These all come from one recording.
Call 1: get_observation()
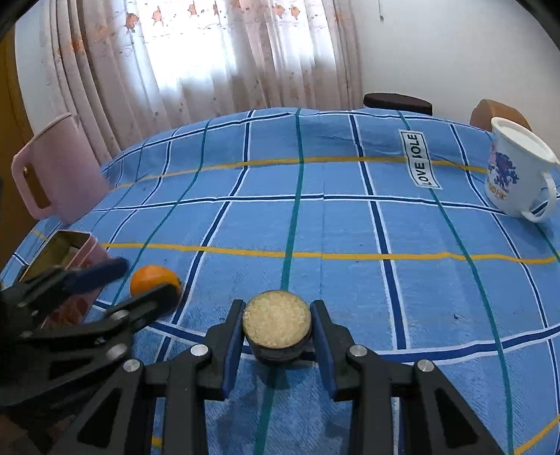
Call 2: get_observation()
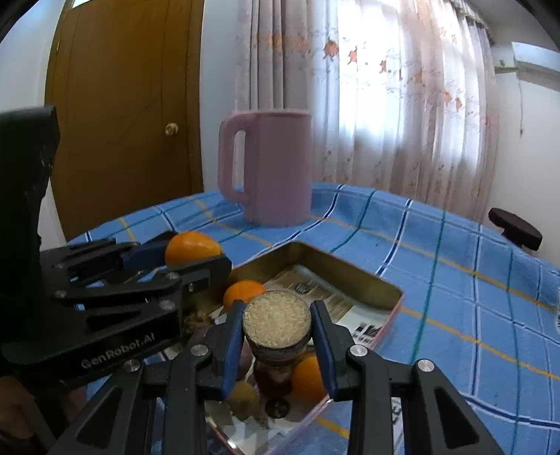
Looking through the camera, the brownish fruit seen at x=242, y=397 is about 123 millimetres away.
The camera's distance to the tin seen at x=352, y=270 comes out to 233 millimetres.
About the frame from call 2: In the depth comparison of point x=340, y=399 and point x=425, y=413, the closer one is point x=425, y=413.
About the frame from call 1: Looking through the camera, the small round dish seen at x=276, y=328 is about 97 millimetres away.
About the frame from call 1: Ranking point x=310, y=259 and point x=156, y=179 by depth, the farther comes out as point x=156, y=179.
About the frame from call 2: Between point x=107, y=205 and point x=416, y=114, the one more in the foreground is point x=107, y=205.
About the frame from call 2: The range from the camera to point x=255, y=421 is 119 millimetres.
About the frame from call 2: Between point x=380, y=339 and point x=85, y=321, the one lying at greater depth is point x=380, y=339.
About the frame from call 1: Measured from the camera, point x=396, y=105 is 1445 millimetres away.
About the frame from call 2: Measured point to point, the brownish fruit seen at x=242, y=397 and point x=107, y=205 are 1046 millimetres apart.
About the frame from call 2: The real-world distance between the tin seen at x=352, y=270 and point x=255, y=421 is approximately 174 millimetres.
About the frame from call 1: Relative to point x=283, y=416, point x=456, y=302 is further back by 26 millimetres.
